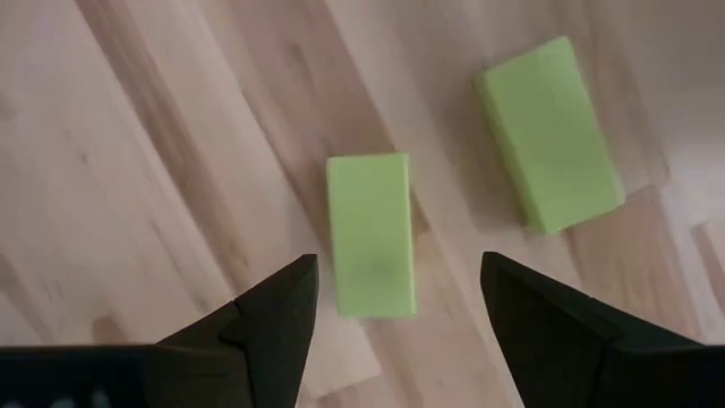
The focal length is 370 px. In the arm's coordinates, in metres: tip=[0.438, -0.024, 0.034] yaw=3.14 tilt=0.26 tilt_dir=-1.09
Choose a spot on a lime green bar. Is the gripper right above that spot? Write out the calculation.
Lime green bar: at (370, 231)
Spot straight below the gripper: (408, 244)
Gap right in the picture ≈ -0.014 m
Gap up in the picture ≈ 0.004 m
Picture right, in the arm's axes = (cos(yaw), sin(yaw)) = (cos(3.14), sin(3.14)) = (-1.000, 0.002)
Picture up, in the arm's axes = (-sin(yaw), cos(yaw)) = (-0.002, -1.000)
Move = gap right · picture right + gap up · picture up = -0.014 · (-1.000, 0.002) + 0.004 · (-0.002, -1.000) = (0.014, -0.004) m
New position = tip + move = (0.438, -0.024) + (0.014, -0.004) = (0.452, -0.028) m
Length of the move = √(0.014² + (-0.004)²) = 0.015 m
Lined up (within 0.02 m)? 0.015 < 0.02, so yes
